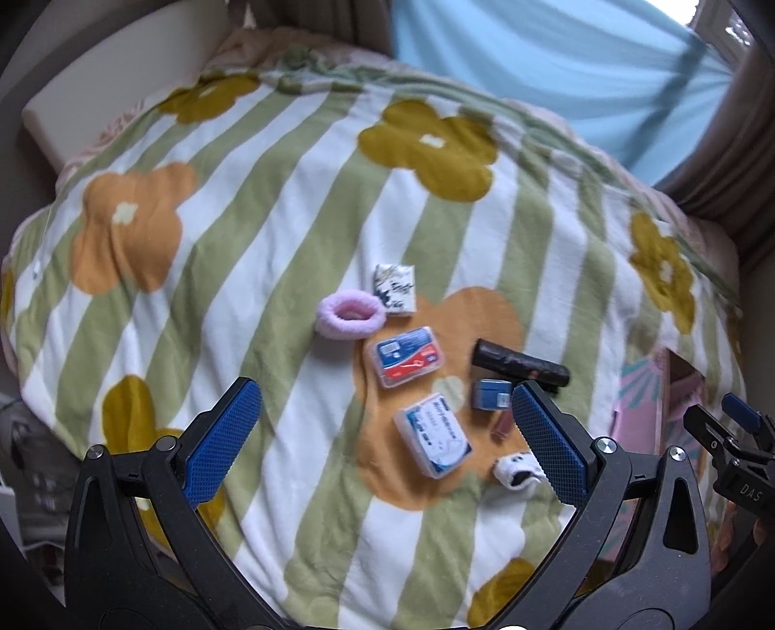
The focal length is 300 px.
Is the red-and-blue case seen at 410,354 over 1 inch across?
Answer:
yes
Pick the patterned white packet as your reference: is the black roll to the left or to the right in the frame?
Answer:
right
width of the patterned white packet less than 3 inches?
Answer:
yes
